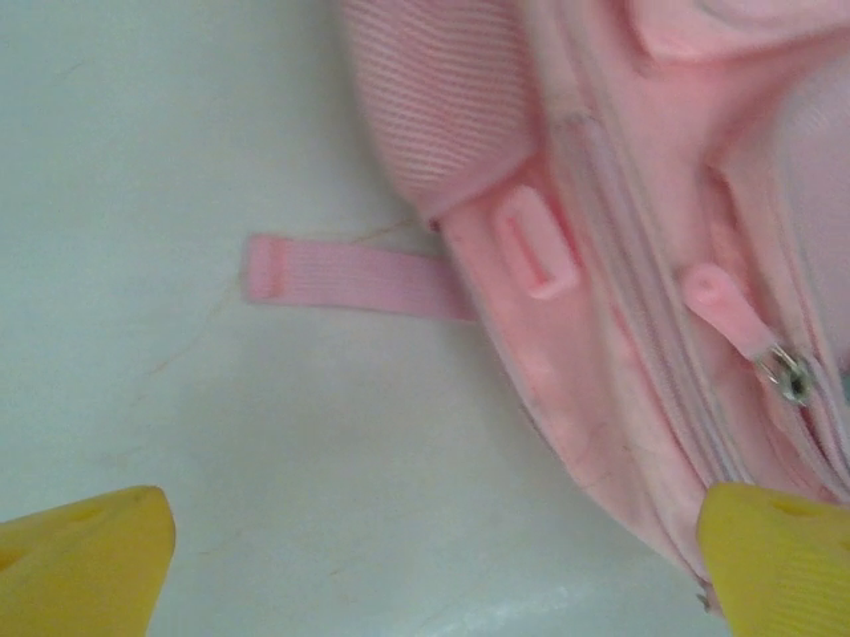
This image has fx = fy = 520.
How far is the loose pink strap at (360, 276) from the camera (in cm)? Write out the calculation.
Physical size ≈ 2.6 cm
Endpoints: (357, 308), (364, 244)
Apparent size = sqrt((364 - 357)^2 + (308 - 244)^2) = 64 px
Depth = focal length * physical size / apparent size = 520 * 2.6 / 64 = 21.1 cm
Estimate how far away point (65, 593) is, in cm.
6.9
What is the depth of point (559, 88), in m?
0.15
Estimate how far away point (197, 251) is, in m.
0.20
